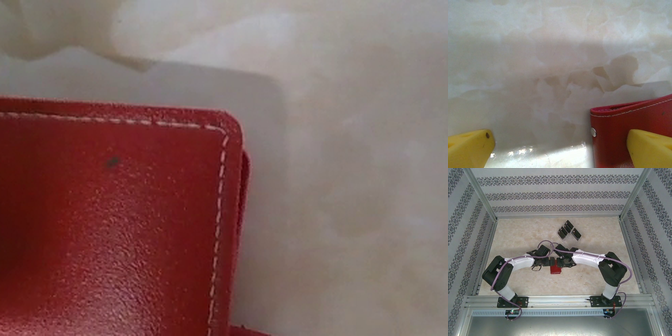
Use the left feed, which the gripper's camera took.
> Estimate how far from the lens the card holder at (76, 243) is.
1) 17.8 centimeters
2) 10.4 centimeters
2
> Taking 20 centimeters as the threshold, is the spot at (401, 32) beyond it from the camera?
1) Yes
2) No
2
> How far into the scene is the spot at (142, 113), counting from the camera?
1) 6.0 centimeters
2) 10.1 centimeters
2
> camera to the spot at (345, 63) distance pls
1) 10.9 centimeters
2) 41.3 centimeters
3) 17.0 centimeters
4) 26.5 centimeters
1
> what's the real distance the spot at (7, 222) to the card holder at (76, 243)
1.5 centimeters
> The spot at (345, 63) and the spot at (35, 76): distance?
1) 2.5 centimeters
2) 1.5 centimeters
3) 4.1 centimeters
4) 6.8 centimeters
4
